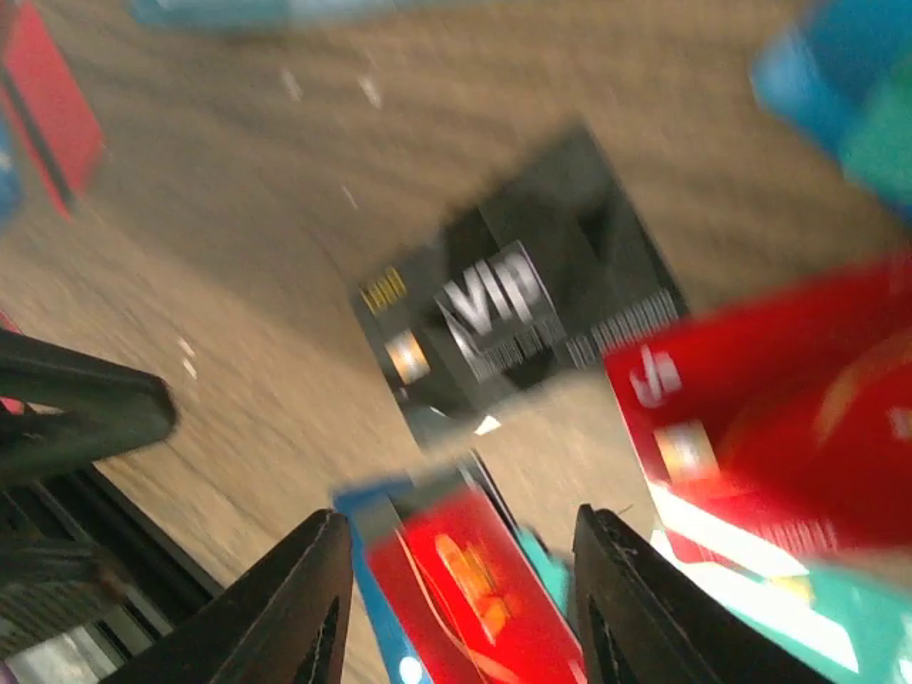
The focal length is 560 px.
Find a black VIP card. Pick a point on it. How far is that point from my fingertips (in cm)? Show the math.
Where the fingertips would meet: pixel (462, 542), depth ~ 9.5 cm
Black VIP card: pixel (549, 277), depth ~ 13.8 cm
Ahead = object depth - fingertip depth = 13.8 - 9.5 = 4.3 cm
Right of the fingertips ~ 2.2 cm
Down from the fingertips ~ -5.0 cm
Straight-line distance = sqrt(ahead**2 + right**2 + down**2) = sqrt(4.3**2 + 2.2**2 + (-5.0)**2) = 7.0 cm
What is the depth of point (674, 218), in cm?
12.1
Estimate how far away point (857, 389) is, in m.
0.106
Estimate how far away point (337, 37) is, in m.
0.162
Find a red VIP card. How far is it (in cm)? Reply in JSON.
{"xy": [476, 613], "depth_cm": 16.0}
